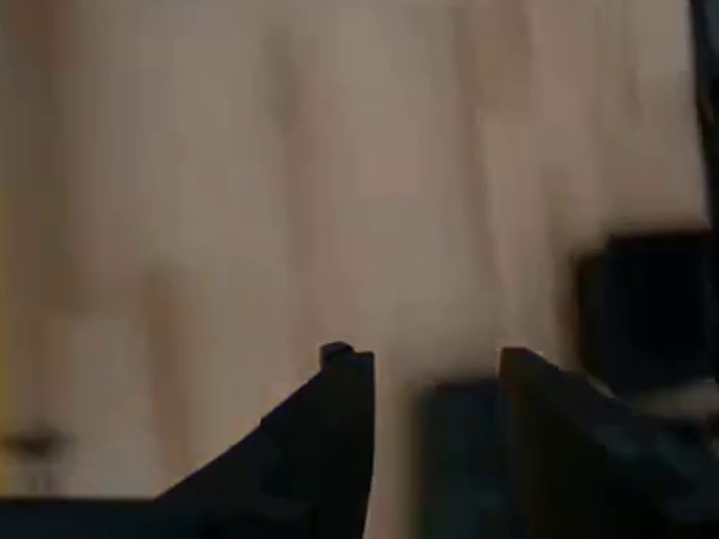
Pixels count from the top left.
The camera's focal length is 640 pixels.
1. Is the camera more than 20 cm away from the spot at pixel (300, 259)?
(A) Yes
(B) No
A
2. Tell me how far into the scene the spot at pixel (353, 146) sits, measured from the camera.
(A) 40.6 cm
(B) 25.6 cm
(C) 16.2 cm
A
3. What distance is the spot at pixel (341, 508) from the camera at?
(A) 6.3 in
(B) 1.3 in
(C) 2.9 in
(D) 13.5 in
C
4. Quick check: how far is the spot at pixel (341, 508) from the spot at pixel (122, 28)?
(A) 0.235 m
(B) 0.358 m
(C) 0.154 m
B
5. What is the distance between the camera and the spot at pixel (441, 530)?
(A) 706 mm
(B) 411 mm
B
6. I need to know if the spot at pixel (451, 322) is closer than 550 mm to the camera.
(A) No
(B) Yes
B
